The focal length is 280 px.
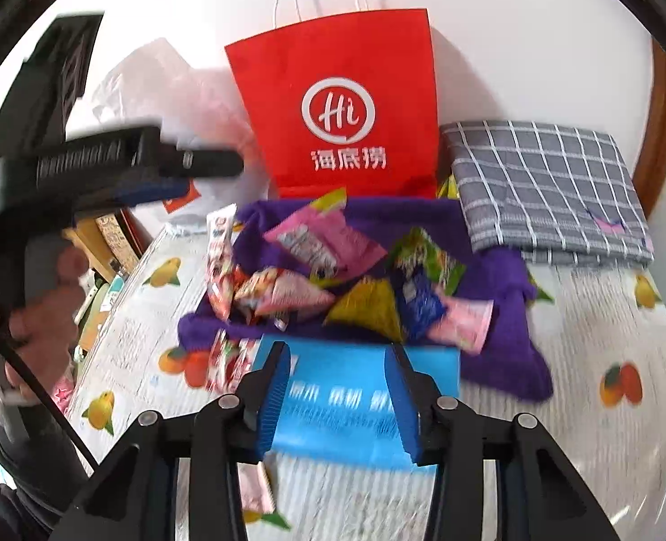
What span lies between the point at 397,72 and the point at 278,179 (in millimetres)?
219

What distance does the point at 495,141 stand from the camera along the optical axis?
1.062 ft

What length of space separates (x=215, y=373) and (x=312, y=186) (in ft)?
0.883

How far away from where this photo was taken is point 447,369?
170 millimetres

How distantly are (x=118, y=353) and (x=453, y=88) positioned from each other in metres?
0.624

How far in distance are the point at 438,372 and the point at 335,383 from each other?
7.1 cm

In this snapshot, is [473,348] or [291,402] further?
[473,348]

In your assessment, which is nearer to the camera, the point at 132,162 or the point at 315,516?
the point at 132,162

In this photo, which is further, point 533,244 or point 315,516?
point 533,244

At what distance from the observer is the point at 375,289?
222mm

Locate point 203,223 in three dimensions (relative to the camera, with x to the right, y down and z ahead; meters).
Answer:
(-0.219, -0.081, 0.431)

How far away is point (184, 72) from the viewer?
264 mm

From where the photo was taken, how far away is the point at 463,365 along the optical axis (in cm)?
19.8

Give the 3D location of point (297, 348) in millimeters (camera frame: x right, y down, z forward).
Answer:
(-27, 59, 203)

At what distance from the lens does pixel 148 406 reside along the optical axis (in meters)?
0.242

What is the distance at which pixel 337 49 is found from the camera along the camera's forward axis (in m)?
0.219

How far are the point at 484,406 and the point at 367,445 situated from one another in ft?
0.389

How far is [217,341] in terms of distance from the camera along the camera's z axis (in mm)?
254

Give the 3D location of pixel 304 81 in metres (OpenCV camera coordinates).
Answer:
(-0.032, -0.209, 0.254)

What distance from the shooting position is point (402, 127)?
0.914ft

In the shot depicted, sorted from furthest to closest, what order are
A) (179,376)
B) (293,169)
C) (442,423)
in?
(293,169) → (179,376) → (442,423)

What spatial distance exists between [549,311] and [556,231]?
0.298 feet

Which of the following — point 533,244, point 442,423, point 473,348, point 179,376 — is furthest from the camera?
point 179,376
